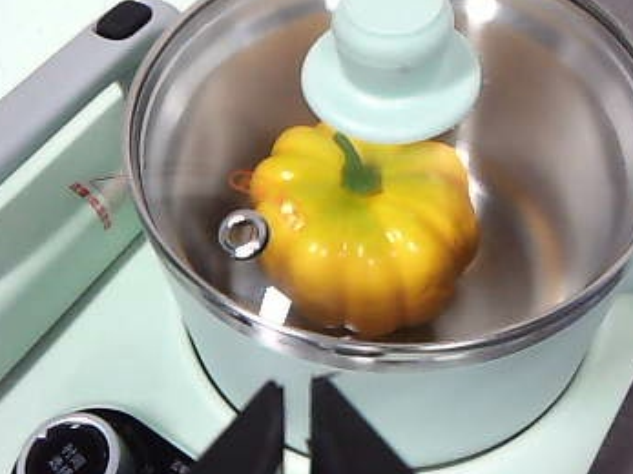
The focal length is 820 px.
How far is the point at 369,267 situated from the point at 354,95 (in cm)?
6.9

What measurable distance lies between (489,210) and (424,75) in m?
0.087

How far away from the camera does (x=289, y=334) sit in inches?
8.04

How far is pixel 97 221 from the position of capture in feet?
0.997

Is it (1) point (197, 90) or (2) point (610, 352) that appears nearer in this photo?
(1) point (197, 90)

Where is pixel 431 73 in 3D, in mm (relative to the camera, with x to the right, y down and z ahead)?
(30, -42, 212)

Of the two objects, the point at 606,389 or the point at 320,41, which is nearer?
the point at 320,41

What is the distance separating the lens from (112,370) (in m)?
0.298

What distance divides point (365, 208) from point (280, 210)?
0.094 ft

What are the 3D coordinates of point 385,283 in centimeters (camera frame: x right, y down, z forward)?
(2.3, 1.5, 26.9)

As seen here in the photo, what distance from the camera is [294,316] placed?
0.917 ft

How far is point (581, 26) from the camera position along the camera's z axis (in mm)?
255

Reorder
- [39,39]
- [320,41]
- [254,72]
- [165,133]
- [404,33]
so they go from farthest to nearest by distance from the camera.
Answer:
1. [39,39]
2. [254,72]
3. [165,133]
4. [320,41]
5. [404,33]

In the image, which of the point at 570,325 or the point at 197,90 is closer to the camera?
the point at 570,325

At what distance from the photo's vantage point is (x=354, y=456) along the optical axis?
9.7cm

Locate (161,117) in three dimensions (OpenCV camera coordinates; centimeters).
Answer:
(-4.9, -3.8, 25.7)

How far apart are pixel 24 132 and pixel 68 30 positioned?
0.103 metres

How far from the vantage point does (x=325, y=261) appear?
268 millimetres

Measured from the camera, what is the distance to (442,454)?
264mm

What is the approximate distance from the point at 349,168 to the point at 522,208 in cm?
5.9

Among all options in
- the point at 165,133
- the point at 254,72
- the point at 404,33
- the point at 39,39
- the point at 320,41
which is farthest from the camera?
the point at 39,39

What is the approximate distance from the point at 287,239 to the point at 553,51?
0.104 metres

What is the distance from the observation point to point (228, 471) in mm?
93
